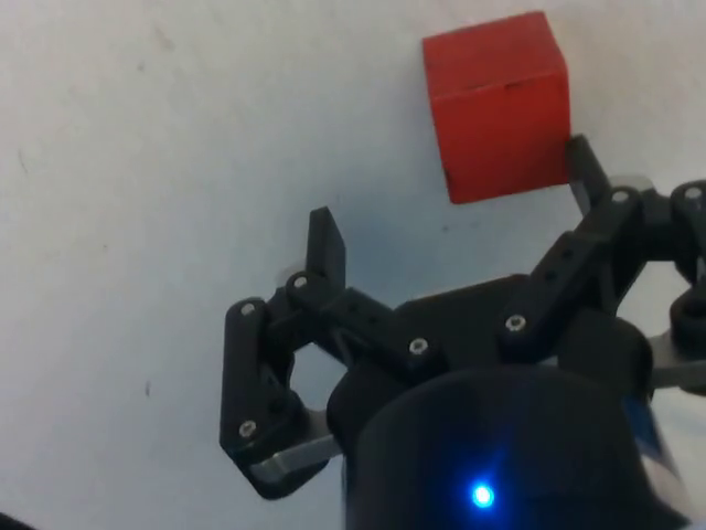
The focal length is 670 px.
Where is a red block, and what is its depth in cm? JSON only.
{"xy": [499, 106], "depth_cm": 24.0}
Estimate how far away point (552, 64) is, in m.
0.236
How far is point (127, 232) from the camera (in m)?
0.348
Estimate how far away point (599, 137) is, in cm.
30.8
